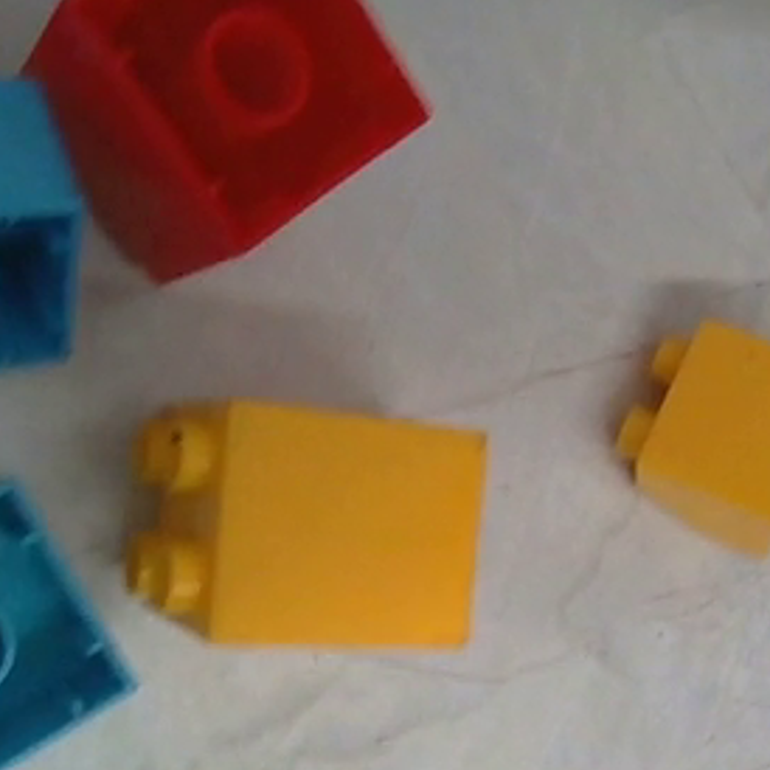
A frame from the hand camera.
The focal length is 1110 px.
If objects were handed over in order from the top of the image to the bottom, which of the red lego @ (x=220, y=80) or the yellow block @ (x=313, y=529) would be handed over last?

the yellow block

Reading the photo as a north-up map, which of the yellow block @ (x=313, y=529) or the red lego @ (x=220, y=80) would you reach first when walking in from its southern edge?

the yellow block

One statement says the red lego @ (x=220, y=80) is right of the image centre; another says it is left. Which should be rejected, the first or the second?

the first

